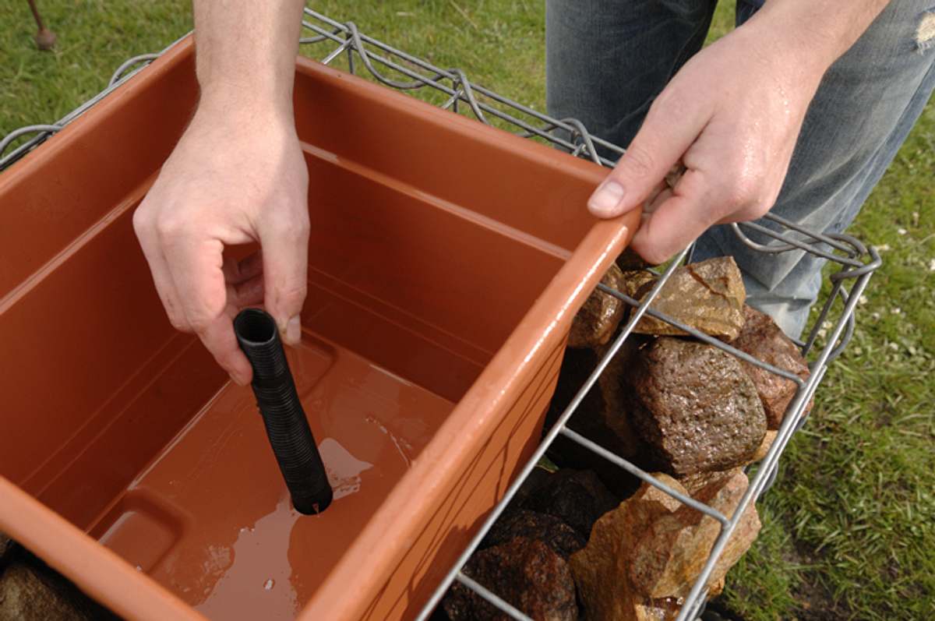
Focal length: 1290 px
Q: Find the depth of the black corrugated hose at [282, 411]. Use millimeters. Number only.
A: 844
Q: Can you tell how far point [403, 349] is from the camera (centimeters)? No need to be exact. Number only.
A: 106
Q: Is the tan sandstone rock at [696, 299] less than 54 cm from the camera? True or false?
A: false
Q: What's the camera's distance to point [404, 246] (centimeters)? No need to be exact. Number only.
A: 97
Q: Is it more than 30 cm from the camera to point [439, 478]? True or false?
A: true
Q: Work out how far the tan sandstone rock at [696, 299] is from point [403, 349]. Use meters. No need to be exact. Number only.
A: 0.26
